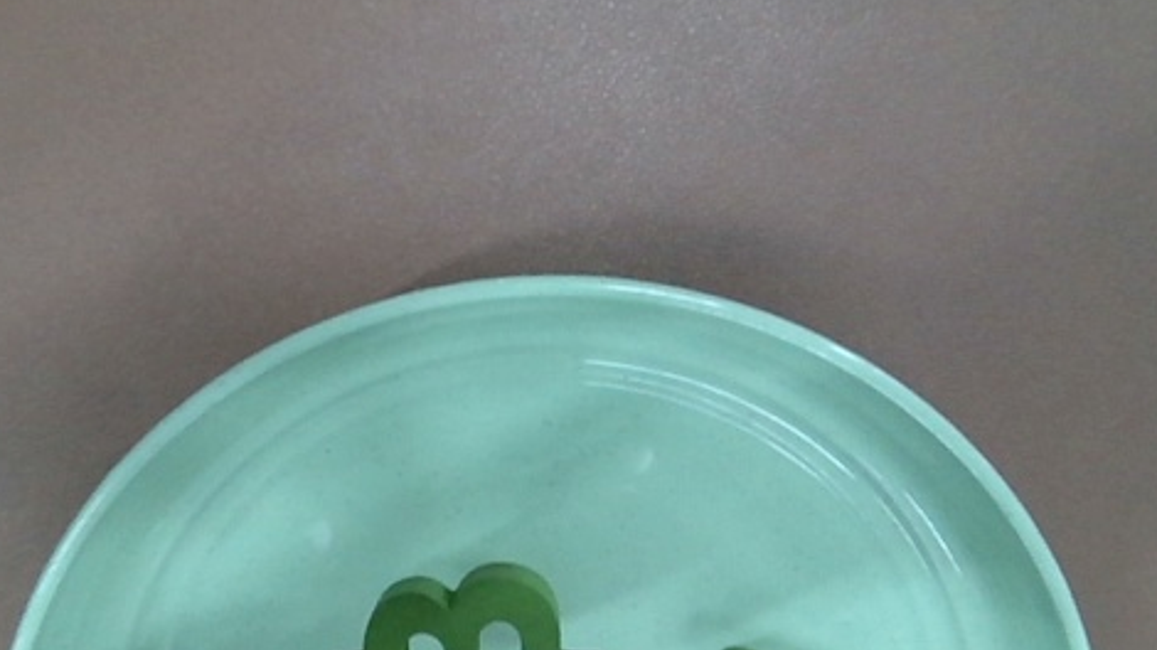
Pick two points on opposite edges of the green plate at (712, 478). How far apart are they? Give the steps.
Real span ≈ 17.2 cm
Edges: (74, 525), (1084, 637)
Span in pixels = √((1084 − 74)² + (637 − 525)²) = 1016 px
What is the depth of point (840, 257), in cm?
17.9
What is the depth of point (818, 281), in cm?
18.0
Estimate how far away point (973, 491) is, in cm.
16.1
